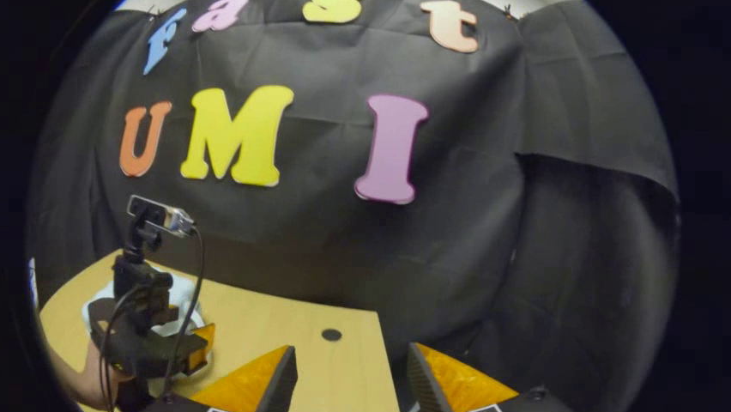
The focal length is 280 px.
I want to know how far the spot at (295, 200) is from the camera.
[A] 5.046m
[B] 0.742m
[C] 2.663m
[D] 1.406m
[B] 0.742m
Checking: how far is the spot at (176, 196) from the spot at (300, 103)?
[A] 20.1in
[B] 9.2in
[A] 20.1in
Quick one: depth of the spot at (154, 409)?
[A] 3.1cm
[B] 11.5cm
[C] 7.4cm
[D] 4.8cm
[D] 4.8cm
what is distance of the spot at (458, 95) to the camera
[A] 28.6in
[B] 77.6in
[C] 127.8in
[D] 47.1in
[A] 28.6in
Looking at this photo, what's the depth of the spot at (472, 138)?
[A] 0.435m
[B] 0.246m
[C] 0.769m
[C] 0.769m
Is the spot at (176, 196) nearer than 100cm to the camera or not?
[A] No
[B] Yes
[B] Yes
